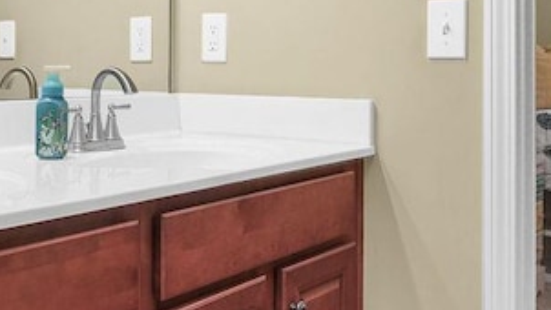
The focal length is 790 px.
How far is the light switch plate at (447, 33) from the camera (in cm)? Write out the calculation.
Opposite edges: (447, 0), (447, 61)
Real span ≈ 12.6 cm
Span in pixels = 61 − 0 = 61 px
Distance = focal length × real span ÷ span in pixels = 790 × 12.6 ÷ 61 = 163.2 cm
